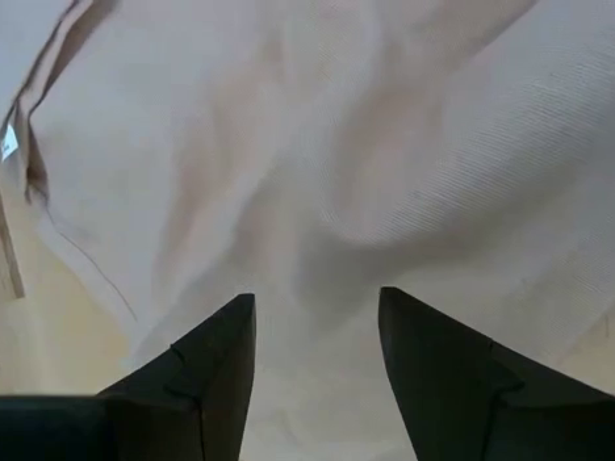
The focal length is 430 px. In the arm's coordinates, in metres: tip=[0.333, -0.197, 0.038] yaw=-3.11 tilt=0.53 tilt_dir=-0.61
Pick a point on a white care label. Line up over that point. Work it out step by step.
White care label: at (8, 142)
Spot straight below the gripper: (362, 290)
Offset right in the picture: about -0.199 m
Offset up in the picture: about 0.069 m
Picture right, in the arm's axes = (cos(yaw), sin(yaw)) = (cos(-3.11), sin(-3.11)) = (-1.000, -0.032)
Picture up, in the arm's axes = (-sin(yaw), cos(yaw)) = (0.032, -1.000)
Move = offset right * picture right + offset up * picture up = -0.199 * (-1.000, -0.032) + 0.069 * (0.032, -1.000) = (0.201, -0.063) m
New position = tip + move = (0.333, -0.197) + (0.201, -0.063) = (0.534, -0.260) m
Distance to move = sqrt(0.201^2 + (-0.063)^2) = 0.211 m
Lined up before moving (within 0.02 m)? 0.211 >= 0.02, so no
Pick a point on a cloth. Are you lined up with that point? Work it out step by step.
Cloth: at (306, 151)
Spot straight below the gripper: (362, 290)
Offset right in the picture: about -0.017 m
Offset up in the picture: about 0.049 m
Picture right, in the arm's axes = (cos(yaw), sin(yaw)) = (cos(-3.11), sin(-3.11)) = (-1.000, -0.032)
Picture up, in the arm's axes = (-sin(yaw), cos(yaw)) = (0.032, -1.000)
Move = offset right * picture right + offset up * picture up = -0.017 * (-1.000, -0.032) + 0.049 * (0.032, -1.000) = (0.019, -0.048) m
New position = tip + move = (0.333, -0.197) + (0.019, -0.048) = (0.352, -0.245) m
Distance to move = sqrt(0.019^2 + (-0.048)^2) = 0.052 m
Lined up (within 0.02 m)? 0.052 >= 0.02, so no
